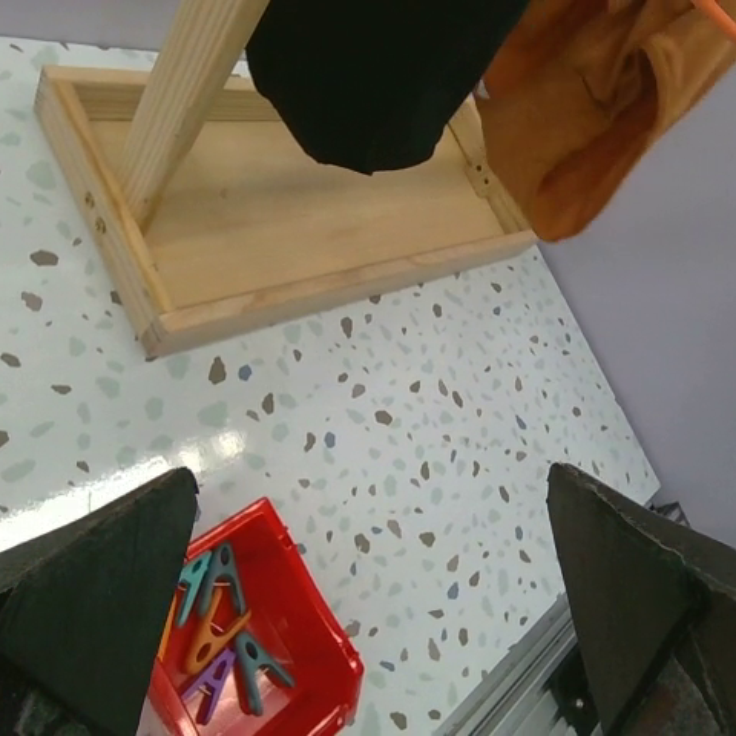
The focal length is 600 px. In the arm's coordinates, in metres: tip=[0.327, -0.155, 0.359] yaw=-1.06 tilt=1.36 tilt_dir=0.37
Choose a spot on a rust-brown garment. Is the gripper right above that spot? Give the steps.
Rust-brown garment: at (615, 103)
Spot straight below the gripper: (89, 601)
Error right in the image ≈ 0.189 m
Error up in the image ≈ 0.287 m
Image right, in the arm's axes = (cos(yaw), sin(yaw)) = (cos(-1.06), sin(-1.06)) = (0.489, -0.872)
Image up, in the arm's axes = (-sin(yaw), cos(yaw)) = (0.872, 0.489)
Move = error right × image right + error up × image up = 0.189 × (0.489, -0.872) + 0.287 × (0.872, 0.489) = (0.343, -0.024) m
Goal = tip + move = (0.327, -0.155) + (0.343, -0.024) = (0.670, -0.179) m
Length of the move = √(0.343² + (-0.024)²) = 0.344 m
Lined up (within 0.02 m)? 0.344 ≥ 0.02, so no
